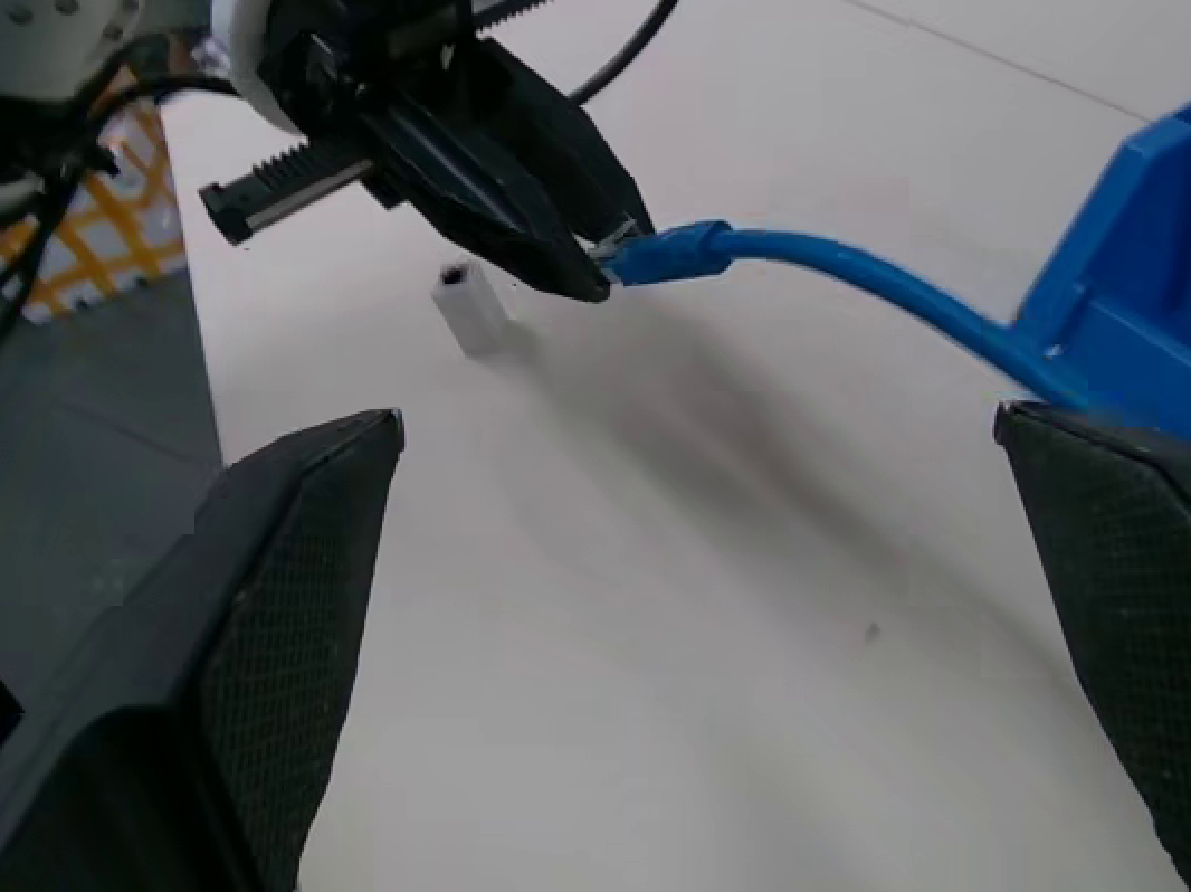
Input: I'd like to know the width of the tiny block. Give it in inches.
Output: 0.9 inches.
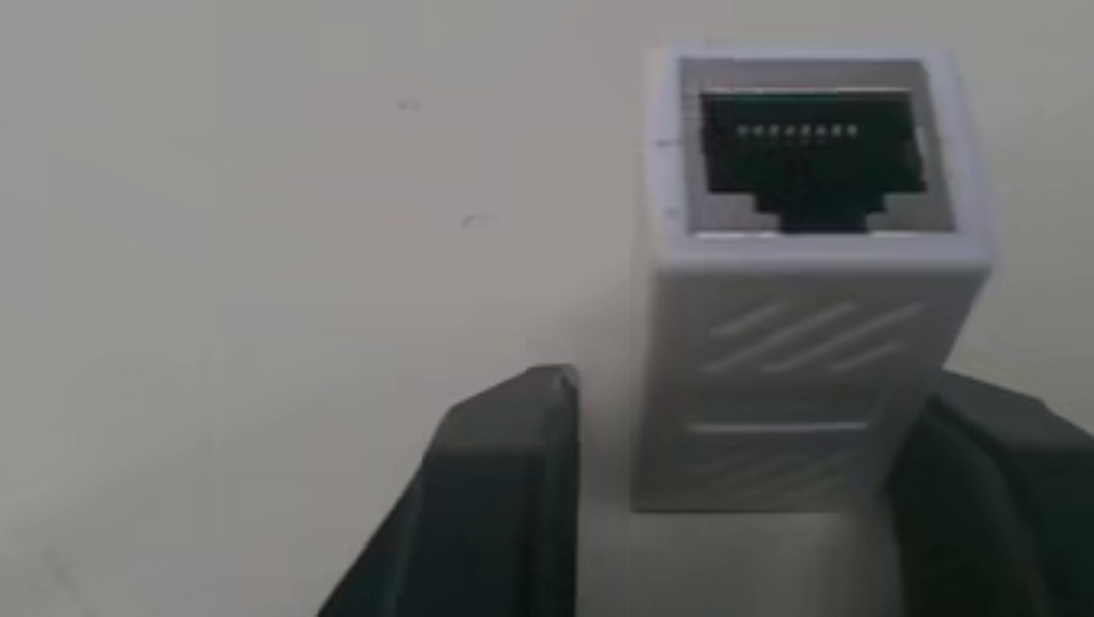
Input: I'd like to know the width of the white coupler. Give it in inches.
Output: 0.8 inches.
